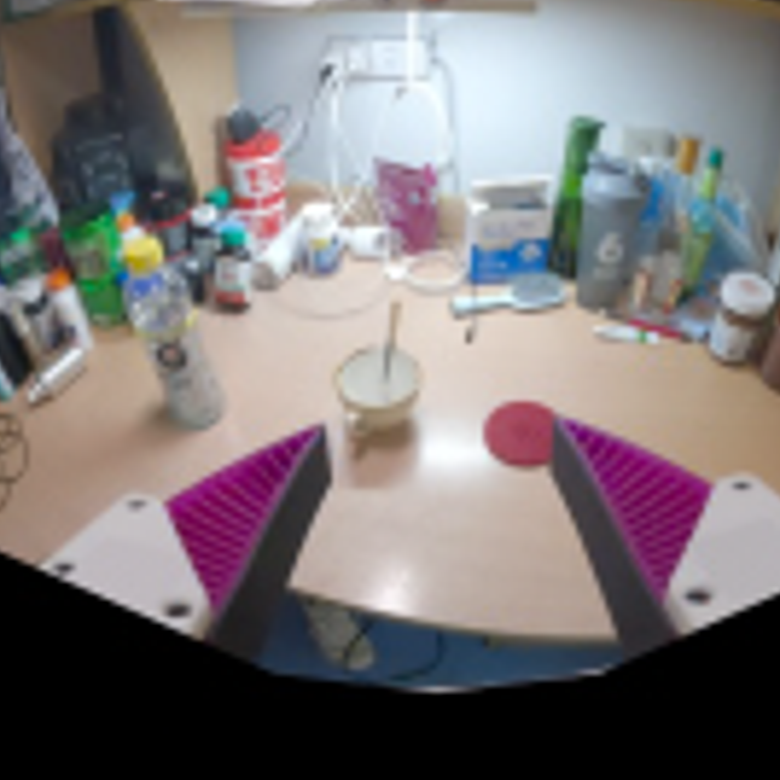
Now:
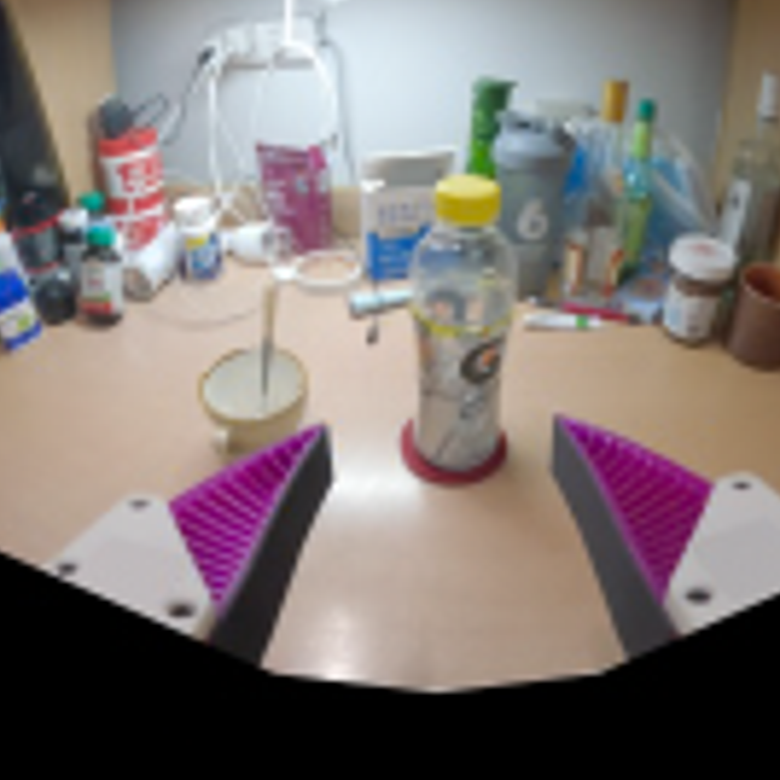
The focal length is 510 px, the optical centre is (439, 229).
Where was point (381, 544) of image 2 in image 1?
[467, 504]
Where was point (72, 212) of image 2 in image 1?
[201, 208]
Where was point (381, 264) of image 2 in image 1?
[480, 271]
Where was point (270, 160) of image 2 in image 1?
[386, 173]
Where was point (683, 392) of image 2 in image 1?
[715, 407]
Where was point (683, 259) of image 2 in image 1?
[731, 293]
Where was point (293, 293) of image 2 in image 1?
[404, 292]
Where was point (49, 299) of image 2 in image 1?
[179, 287]
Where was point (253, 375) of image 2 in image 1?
[376, 370]
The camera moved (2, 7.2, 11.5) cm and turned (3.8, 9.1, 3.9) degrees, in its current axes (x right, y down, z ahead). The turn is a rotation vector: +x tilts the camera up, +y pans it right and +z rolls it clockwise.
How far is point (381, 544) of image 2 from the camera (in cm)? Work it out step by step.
Match in image 1: (467, 504)
Lens distortion: too large to triangulate
Depth by eye ~ 32.6 cm
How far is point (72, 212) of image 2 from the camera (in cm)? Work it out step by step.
Match in image 1: (201, 208)
Lens distortion: too large to triangulate
Depth by eye ~ 59.5 cm
